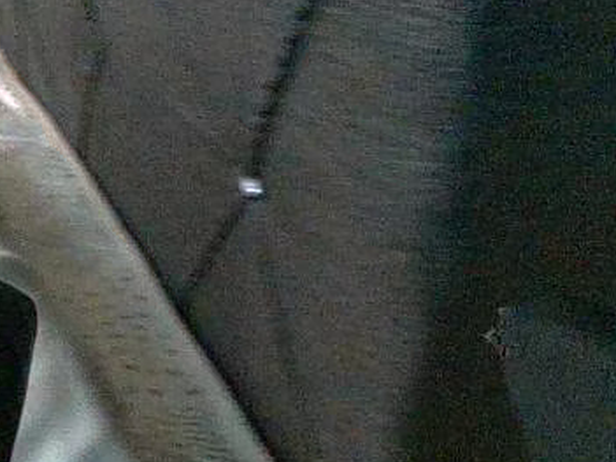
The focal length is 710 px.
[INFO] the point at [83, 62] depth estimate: 625 mm.
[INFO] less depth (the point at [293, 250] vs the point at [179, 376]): The point at [293, 250].
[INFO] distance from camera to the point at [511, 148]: 230 mm.
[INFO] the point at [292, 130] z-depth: 303 mm.
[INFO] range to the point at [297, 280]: 338 mm.
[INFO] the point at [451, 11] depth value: 212 mm.
